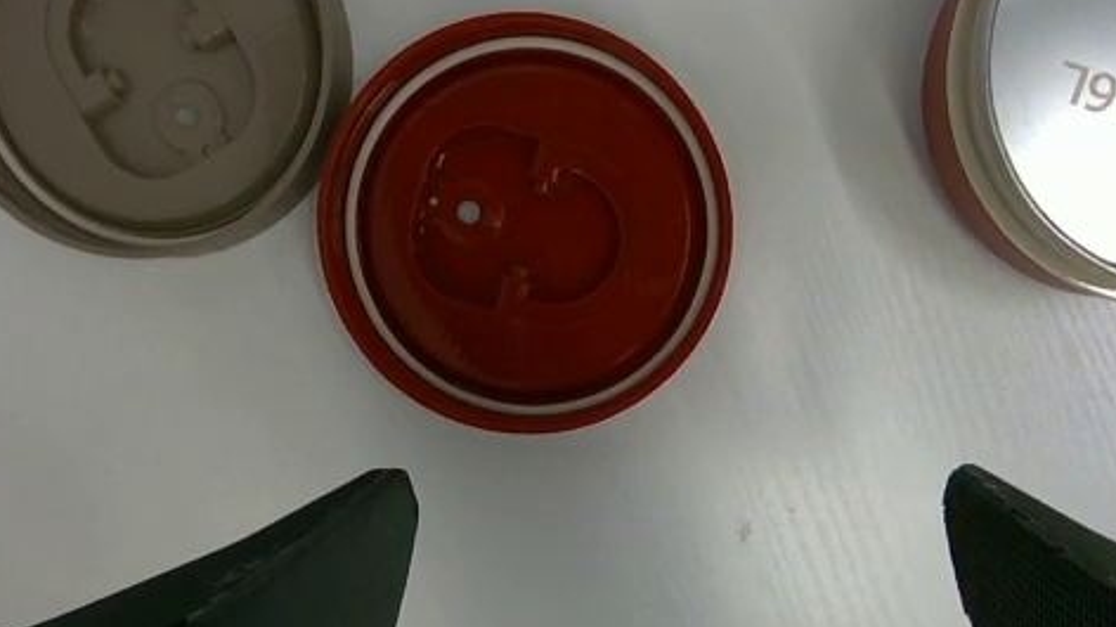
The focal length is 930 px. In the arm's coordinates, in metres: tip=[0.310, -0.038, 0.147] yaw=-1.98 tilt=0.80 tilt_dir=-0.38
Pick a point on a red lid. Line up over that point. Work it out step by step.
Red lid: pixel (523, 218)
Going straight down, the gripper lands at: (688, 406)
Gap right in the image ≈ -0.048 m
Gap up in the image ≈ 0.056 m
Image right, in the arm's axes = (cos(yaw), sin(yaw)) = (cos(-1.98), sin(-1.98)) = (-0.398, -0.917)
Image up, in the arm's axes = (-sin(yaw), cos(yaw)) = (0.917, -0.398)
Move = gap right × image right + gap up × image up = -0.048 × (-0.398, -0.917) + 0.056 × (0.917, -0.398) = (0.070, 0.022) m
Goal = tip + move = (0.310, -0.038) + (0.070, 0.022) = (0.380, -0.016) m
Length of the move = √(0.070² + 0.022²) = 0.073 m
Lined up before moving (within 0.02 m)? 0.073 ≥ 0.02, so no
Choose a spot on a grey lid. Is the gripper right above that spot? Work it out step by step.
Grey lid: pixel (140, 57)
Going straight down, the gripper lands at: (688, 406)
Gap right in the image ≈ -0.161 m
Gap up in the image ≈ 0.104 m
Image right, in the arm's axes = (cos(yaw), sin(yaw)) = (cos(-1.98), sin(-1.98)) = (-0.398, -0.917)
Image up, in the arm's axes = (-sin(yaw), cos(yaw)) = (0.917, -0.398)
Move = gap right × image right + gap up × image up = -0.161 × (-0.398, -0.917) + 0.104 × (0.917, -0.398) = (0.159, 0.106) m
Goal = tip + move = (0.310, -0.038) + (0.159, 0.106) = (0.469, 0.068) m
Length of the move = √(0.159² + 0.106²) = 0.191 m
Lined up (within 0.02 m)? 0.191 ≥ 0.02, so no
